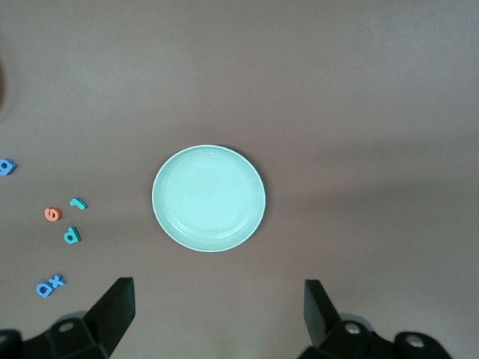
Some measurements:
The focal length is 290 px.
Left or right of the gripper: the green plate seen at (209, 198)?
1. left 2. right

1. left

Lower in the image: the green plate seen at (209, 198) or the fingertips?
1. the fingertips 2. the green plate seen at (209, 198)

1. the fingertips

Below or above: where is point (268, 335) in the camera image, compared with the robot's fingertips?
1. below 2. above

1. below

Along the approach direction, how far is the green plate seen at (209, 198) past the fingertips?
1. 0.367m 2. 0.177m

1. 0.367m

